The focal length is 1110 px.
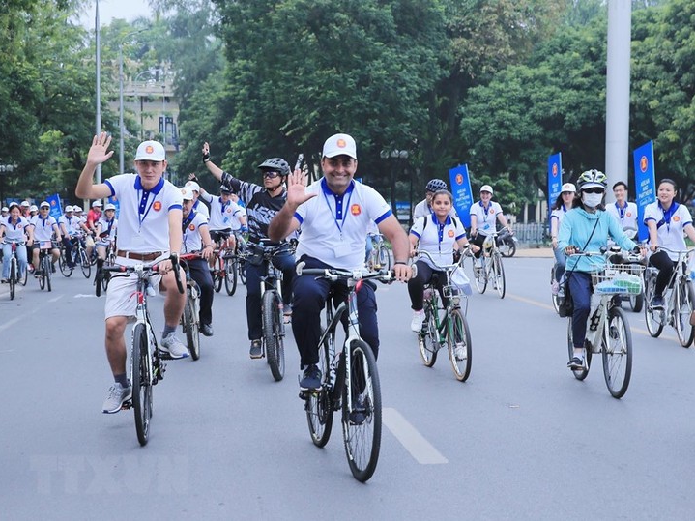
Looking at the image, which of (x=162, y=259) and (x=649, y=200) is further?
(x=649, y=200)

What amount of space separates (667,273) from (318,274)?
24.6 feet

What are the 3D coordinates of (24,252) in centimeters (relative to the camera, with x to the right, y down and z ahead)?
(-600, -14, 2065)

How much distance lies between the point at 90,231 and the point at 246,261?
17.9m

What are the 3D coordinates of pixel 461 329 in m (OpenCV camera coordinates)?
(0.94, 0.56, 9.13)

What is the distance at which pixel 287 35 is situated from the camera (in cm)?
4216

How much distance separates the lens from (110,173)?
58.0m

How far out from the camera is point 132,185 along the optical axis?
7535mm

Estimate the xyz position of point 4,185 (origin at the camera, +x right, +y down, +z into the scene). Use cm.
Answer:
(-1629, -358, 5274)

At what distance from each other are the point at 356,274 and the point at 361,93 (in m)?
37.6

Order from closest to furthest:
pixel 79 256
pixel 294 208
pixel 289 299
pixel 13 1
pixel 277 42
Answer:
pixel 294 208 → pixel 289 299 → pixel 13 1 → pixel 79 256 → pixel 277 42

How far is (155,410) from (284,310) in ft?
10.7

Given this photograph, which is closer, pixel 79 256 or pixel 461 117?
pixel 79 256

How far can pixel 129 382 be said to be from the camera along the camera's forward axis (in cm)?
739

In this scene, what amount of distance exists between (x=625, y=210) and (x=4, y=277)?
11418 millimetres

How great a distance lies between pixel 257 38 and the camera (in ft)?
139

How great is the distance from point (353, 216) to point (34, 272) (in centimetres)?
1648

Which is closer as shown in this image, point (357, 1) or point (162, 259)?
point (162, 259)

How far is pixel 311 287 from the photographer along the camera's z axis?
6.29 meters

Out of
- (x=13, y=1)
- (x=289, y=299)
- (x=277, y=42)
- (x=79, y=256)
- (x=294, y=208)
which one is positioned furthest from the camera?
(x=277, y=42)

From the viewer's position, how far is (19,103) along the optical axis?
126 feet

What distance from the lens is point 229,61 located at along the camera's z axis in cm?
4597

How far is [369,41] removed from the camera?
42.4 m
